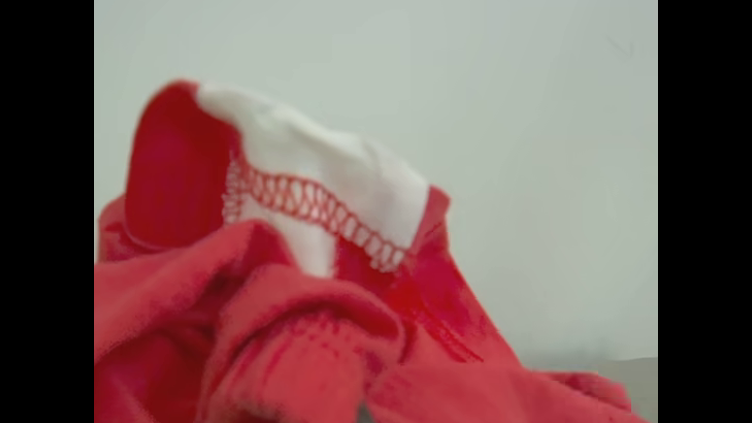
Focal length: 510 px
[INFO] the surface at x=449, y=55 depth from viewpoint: 68.9 cm
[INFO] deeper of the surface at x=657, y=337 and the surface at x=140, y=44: The surface at x=657, y=337
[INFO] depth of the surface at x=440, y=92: 70.4 cm
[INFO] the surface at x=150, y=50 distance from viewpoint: 46.4 cm
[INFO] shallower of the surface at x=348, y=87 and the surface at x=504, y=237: The surface at x=348, y=87
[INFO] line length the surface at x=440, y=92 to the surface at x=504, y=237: 30.8 cm
